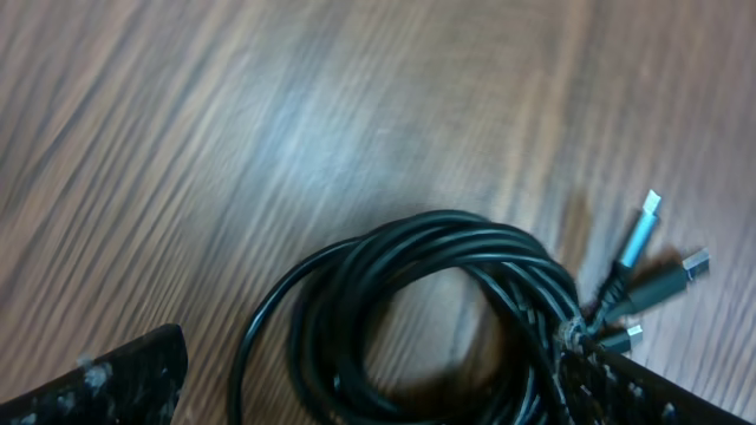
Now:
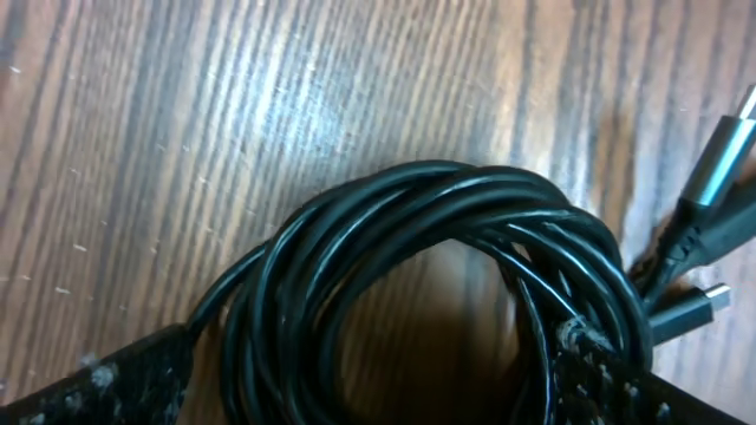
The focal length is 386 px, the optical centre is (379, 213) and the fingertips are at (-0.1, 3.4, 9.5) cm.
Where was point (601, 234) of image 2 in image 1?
[567, 280]
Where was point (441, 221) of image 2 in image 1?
[460, 254]
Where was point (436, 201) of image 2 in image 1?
[459, 239]
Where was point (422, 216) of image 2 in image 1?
[448, 248]
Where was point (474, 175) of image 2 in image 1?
[488, 226]
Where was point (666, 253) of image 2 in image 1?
[602, 297]
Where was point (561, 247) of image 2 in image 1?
[539, 284]
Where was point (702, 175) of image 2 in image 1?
[624, 245]
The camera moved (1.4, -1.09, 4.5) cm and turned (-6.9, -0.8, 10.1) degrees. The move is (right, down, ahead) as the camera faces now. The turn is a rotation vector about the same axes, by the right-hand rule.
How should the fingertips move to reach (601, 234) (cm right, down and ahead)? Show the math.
Same point in image 1: (567, 280)
Lens distortion: small
Without the rotation = (567, 280) rotated by (6.9, 0.8, -10.1) degrees = (577, 199)
Shift in y = 199 − 234 = -35 px
Pixels from centre = 199 − 213 = -14 px
Depth = (focal length × move down − pixels from centre × move ahead) ÷ shift = (386 × (-1.09) − (-14) × 4.5) ÷ (-35) = (-420.74 − (-63)) ÷ (-35) = -357.74 ÷ (-35) = 10.2 cm
Right of the camera = (x − centre x) × depth ÷ focal length = (601 − 379) × 10.2 ÷ 386 = 5.9 cm
Down from the camera = (y − centre y) × depth ÷ focal length = (234 − 213) × 10.2 ÷ 386 = 0.6 cm
From the fingertips = (right, down, depth) − fingertips = (5.9, 0.6, 10.2) − (-0.1, 3.4, 9.5) = (6.0, -2.8, 0.7) cm
Between the fingers? no
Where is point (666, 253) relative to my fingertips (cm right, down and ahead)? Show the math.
Same point in image 1: (602, 297)
Lens distortion: small
Without the rotation = (602, 297) rotated by (6.9, 0.8, -10.1) degrees = (614, 210)
Shift in x = 614 − 666 = -52 px
Pixels from centre = 614 − 379 = 235 px
Depth = (focal length × move right − pixels from centre × move ahead) ÷ shift = (386 × 1.4 − 235 × 4.5) ÷ (-52) = (540.4 − 1057.5) ÷ (-52) = -517.1 ÷ (-52) = 9.9 cm
Right of the camera ≈ 7.5 cm
Down from the camera ≈ 1.1 cm
From the fingertips = (right, down, depth) − fingertips = (7.5, 1.1, 9.9) − (-0.1, 3.4, 9.5) = (7.6, -2.3, 0.4) cm
Between the fingers? no
